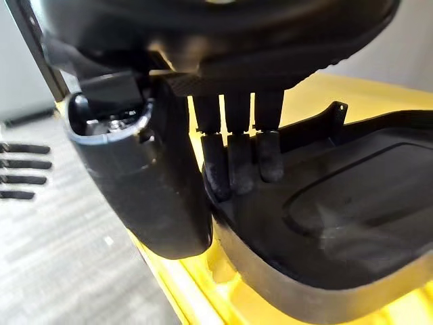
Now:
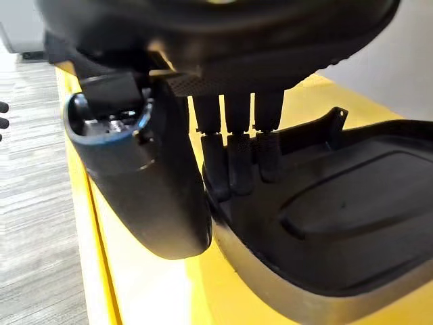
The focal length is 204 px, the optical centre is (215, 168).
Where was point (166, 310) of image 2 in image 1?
hidden
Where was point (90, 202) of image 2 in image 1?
hidden
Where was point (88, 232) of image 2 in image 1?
hidden
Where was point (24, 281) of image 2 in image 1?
out of view
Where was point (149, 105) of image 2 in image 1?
on the gripper
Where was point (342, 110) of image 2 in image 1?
moved
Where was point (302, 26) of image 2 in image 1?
on the gripper
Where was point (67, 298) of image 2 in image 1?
out of view
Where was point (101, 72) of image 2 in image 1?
on the gripper
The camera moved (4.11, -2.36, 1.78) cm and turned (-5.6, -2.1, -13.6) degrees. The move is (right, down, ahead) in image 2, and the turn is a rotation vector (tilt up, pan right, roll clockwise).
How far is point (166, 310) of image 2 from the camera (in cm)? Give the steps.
Same point in image 1: hidden, so can't triangulate
Depth: about 13.4 cm
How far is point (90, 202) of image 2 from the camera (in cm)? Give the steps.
Same point in image 1: hidden, so can't triangulate
Depth: about 19.5 cm
